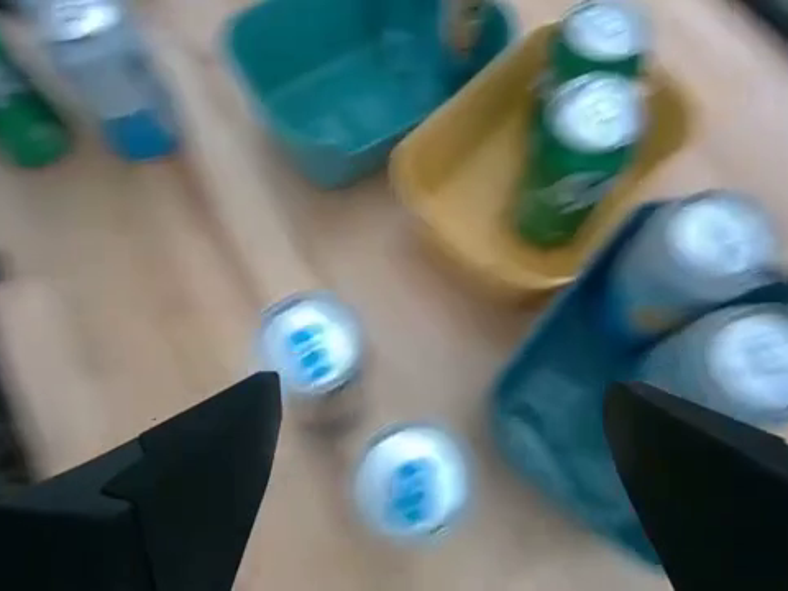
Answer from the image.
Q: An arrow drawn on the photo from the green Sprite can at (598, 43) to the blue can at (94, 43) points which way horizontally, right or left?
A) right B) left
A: B
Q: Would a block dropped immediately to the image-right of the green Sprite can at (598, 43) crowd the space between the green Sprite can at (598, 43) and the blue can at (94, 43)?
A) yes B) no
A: B
